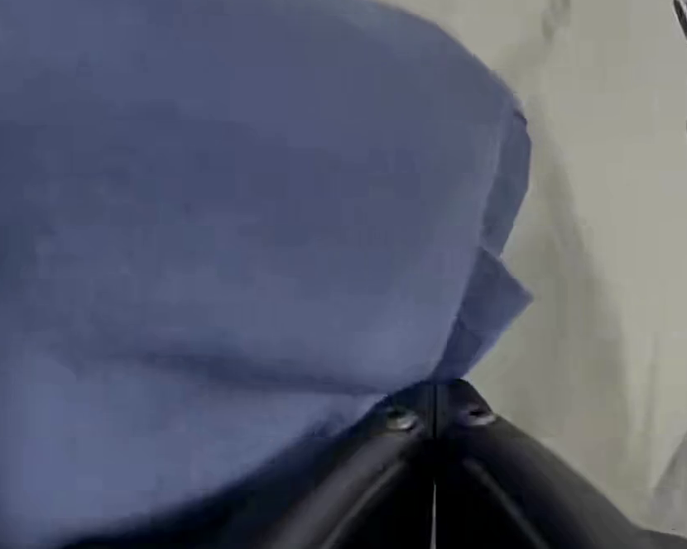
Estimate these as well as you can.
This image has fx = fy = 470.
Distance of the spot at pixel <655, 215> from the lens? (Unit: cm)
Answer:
24.1 centimeters
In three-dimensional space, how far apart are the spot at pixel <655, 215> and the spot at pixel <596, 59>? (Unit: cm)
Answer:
10.3 centimeters
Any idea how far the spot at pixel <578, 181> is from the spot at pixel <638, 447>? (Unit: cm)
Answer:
13.6 centimeters
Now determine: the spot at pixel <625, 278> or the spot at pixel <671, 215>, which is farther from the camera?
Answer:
the spot at pixel <671, 215>
